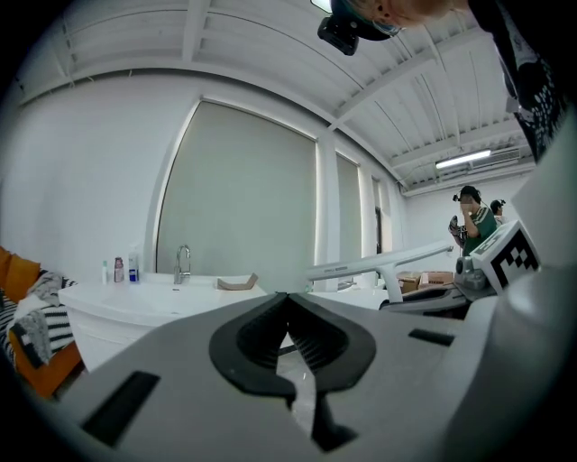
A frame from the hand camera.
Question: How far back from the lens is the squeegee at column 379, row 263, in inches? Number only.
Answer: 6.8

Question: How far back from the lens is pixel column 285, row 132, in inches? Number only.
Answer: 60.8

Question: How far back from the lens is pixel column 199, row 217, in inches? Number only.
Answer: 39.7

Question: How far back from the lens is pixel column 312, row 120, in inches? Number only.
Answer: 63.1

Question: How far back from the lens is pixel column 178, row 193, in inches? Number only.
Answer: 36.5

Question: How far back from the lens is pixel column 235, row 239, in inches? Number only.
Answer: 45.6

